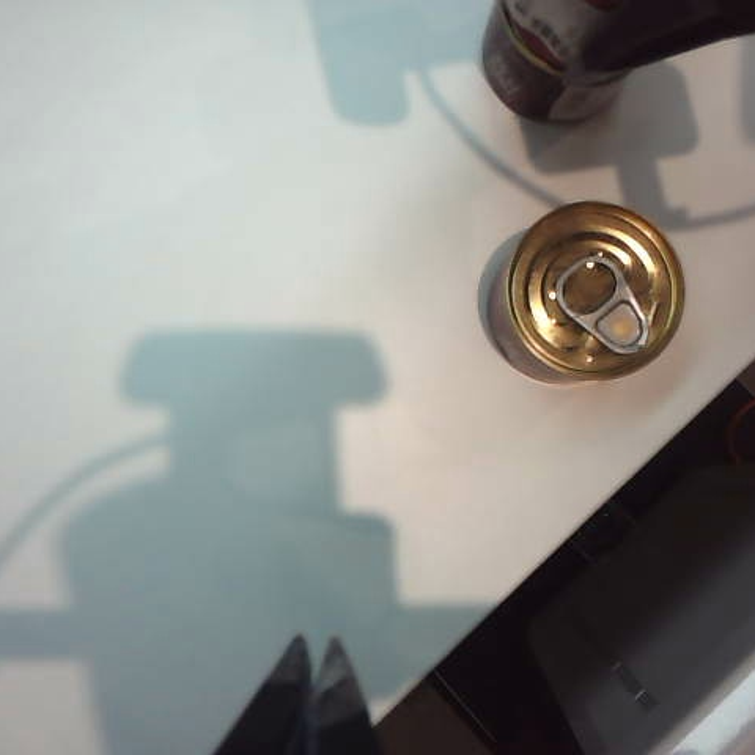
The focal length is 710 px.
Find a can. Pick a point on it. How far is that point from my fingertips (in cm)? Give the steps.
Where the fingertips would meet: at (314, 665), depth ≈ 9.5 cm
Can: at (585, 298), depth ≈ 21.8 cm
Ahead = object depth - fingertip depth = 21.8 - 9.5 = 12.3 cm
Right of the fingertips ≈ 7.1 cm
Down from the fingertips ≈ -6.3 cm
Straight-line distance = sqrt(ahead^2 + right^2 + down^2) = sqrt(12.3^2 + 7.1^2 + (-6.3)^2) = 15.5 cm
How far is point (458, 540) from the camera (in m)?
0.245
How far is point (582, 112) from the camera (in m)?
0.247
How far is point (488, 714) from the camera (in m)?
0.874
